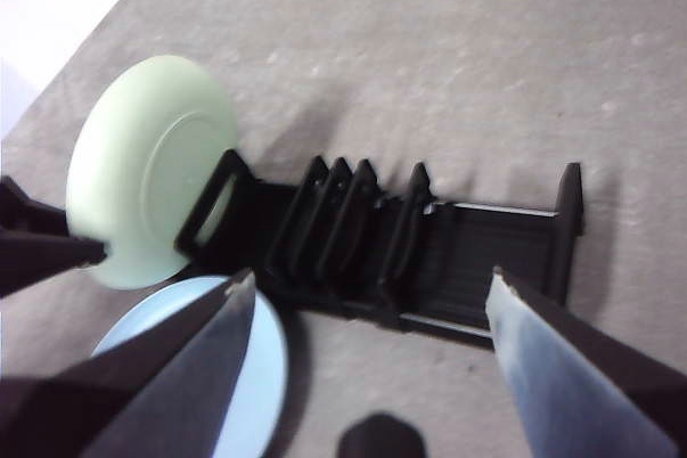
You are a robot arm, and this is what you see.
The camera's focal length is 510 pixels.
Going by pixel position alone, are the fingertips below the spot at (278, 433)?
No.
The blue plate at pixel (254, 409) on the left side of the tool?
Yes.
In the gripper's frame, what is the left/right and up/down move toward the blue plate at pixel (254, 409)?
Go 9.2 cm left and 23.7 cm down.
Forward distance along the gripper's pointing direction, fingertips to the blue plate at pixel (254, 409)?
Around 19.5 cm forward.
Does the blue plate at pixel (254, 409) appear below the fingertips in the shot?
Yes.
